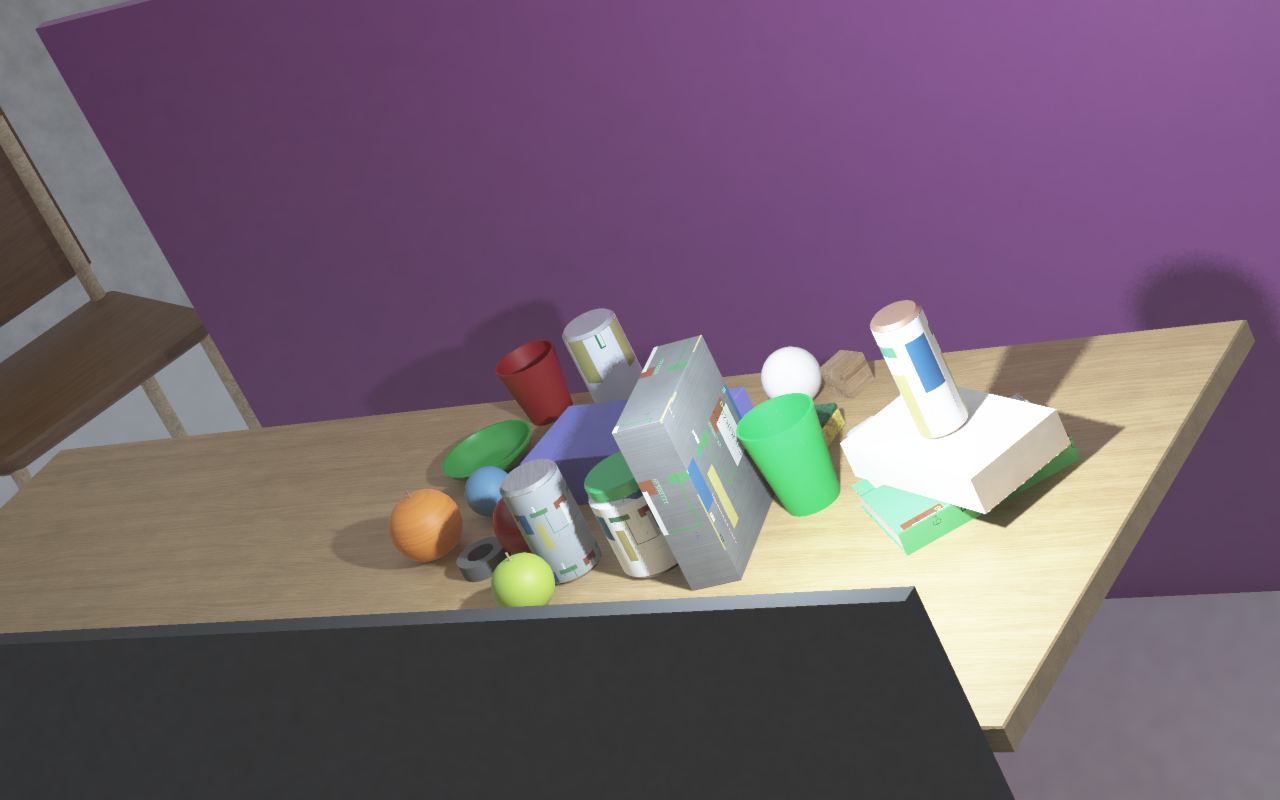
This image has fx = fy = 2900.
The distance between the lens and the can at (550, 519) is 3.0 metres.
The distance between the lens and the bowl at (488, 449) is 3.4 metres.
The distance between the lens and the block at (846, 374) is 3.1 metres.
The distance between the lens and the spot at (704, 498) is 2.9 metres.
The distance between the lens and the spot at (725, 372) is 3.8 metres.
The distance between the lens and the spot at (1026, 475) is 2.8 metres.
The distance from the camera to the spot at (962, 399) is 2.8 metres.
By my estimate, the spot at (743, 366) is 3.8 metres from the camera.
